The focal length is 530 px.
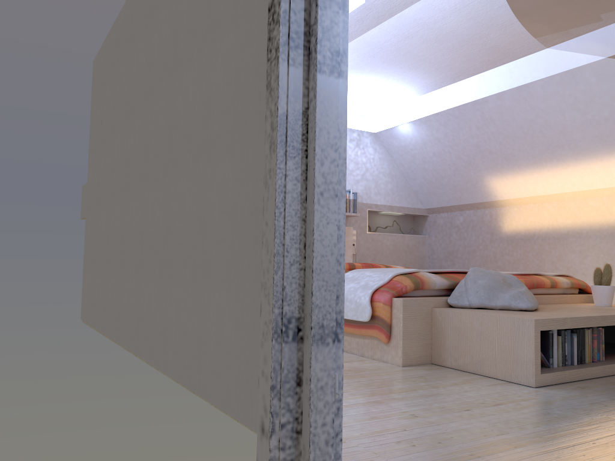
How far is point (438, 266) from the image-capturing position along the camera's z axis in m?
6.88

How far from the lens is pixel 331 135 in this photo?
1337 millimetres

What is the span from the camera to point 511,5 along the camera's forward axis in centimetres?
375

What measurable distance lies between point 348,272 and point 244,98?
5.82 feet

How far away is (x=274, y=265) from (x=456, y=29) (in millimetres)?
3521

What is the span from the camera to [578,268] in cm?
526

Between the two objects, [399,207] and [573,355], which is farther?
[399,207]

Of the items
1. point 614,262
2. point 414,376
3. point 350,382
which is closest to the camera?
point 350,382

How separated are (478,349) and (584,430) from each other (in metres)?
0.90

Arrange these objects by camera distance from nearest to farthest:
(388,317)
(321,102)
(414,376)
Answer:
(321,102) → (414,376) → (388,317)

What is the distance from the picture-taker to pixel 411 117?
239 inches

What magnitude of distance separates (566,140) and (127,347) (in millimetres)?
4184

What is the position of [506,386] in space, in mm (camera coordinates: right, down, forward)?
(898, 703, 2403)

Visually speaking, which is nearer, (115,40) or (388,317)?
(388,317)

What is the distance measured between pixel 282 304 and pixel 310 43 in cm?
66

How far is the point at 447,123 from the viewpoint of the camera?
5776mm

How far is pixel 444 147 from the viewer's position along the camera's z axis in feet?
19.8

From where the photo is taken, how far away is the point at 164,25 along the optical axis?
9.47ft

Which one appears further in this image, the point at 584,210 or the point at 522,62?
the point at 584,210

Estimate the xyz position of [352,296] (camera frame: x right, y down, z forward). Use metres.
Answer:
(0.26, 0.39, 3.12)

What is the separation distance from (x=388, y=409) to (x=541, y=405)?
2.03 feet

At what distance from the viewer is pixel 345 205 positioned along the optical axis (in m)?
1.37

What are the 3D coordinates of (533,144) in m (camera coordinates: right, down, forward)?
(2.21, -0.84, 5.21)
